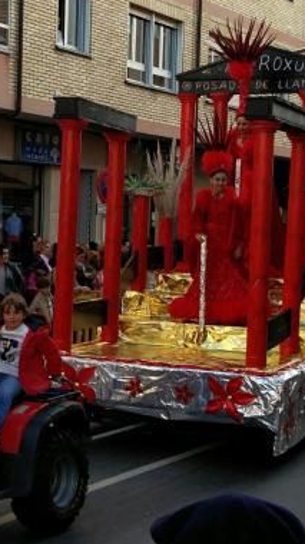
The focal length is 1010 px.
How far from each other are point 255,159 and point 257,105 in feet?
1.56

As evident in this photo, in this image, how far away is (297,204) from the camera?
30.3ft

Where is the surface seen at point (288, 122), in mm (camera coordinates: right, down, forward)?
(1140, -1256, 8491)

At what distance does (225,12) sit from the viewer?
24072 millimetres

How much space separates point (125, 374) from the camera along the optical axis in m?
8.55

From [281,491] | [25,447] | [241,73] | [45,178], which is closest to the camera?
[25,447]

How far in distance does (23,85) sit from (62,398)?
37.9 ft

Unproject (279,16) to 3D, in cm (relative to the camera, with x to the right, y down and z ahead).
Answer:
(338, -678, 2677)

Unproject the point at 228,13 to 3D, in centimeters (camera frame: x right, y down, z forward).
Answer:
(182, -620, 2417)

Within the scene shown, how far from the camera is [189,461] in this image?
8692 mm

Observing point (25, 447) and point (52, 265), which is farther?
point (52, 265)

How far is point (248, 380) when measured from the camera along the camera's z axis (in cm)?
811

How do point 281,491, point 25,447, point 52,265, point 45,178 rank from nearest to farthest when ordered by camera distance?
point 25,447 → point 281,491 → point 52,265 → point 45,178

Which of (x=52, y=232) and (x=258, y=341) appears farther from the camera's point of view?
(x=52, y=232)

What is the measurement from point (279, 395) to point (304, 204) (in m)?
2.06

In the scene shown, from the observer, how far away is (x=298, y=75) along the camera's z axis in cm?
1176

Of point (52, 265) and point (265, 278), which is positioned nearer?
point (265, 278)

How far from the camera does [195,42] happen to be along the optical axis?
2285cm

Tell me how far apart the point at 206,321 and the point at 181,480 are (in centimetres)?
232

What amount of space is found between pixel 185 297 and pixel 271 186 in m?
2.17

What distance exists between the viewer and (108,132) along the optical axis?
376 inches

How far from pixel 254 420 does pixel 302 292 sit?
2.22m

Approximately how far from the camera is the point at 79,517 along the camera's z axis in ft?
22.7
